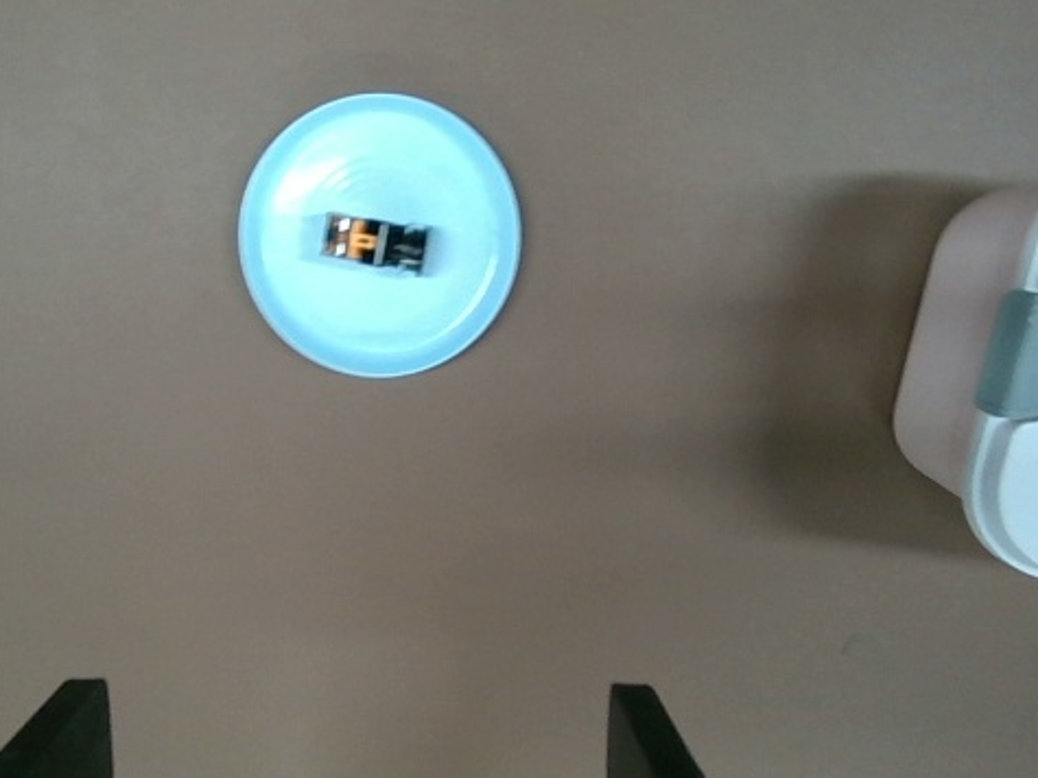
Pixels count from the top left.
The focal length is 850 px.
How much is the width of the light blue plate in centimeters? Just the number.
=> 18.7
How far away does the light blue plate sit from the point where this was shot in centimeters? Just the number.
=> 56.4
